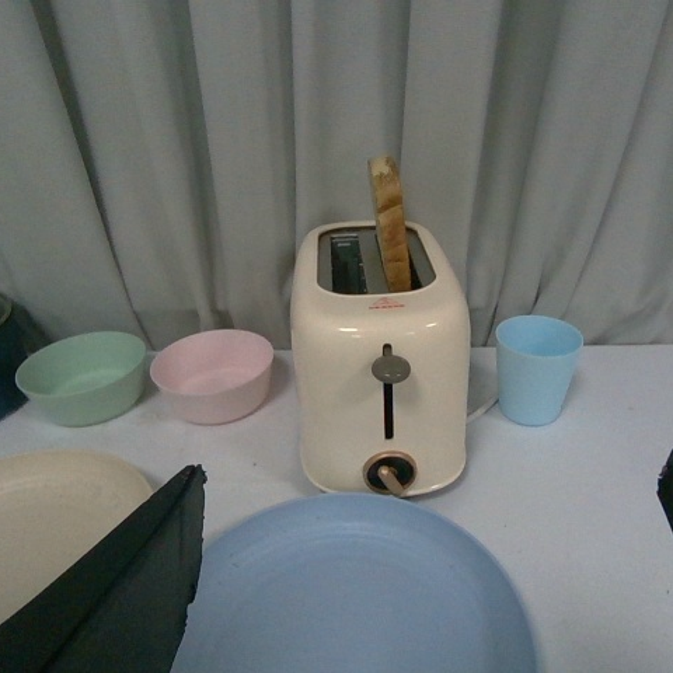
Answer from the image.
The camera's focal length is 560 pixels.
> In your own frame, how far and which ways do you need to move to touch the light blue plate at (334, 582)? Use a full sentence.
Expressed in the hand's own frame, the displacement to the light blue plate at (334, 582) is 29 mm left, 260 mm down and 170 mm forward.
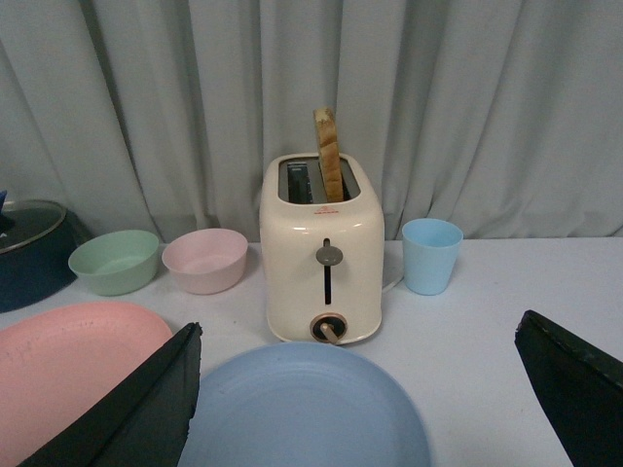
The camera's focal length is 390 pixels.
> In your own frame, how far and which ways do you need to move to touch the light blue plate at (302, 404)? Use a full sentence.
Expressed in the hand's own frame, the displacement to the light blue plate is 18 mm left, 260 mm down and 169 mm forward.
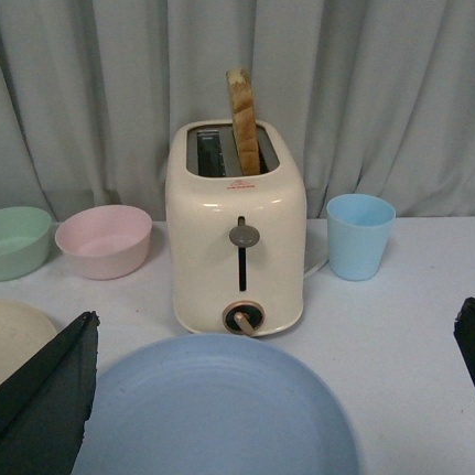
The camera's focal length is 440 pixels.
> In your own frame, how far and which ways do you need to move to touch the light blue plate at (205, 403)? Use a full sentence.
Expressed in the hand's own frame, the displacement to the light blue plate is 25 mm left, 260 mm down and 170 mm forward.
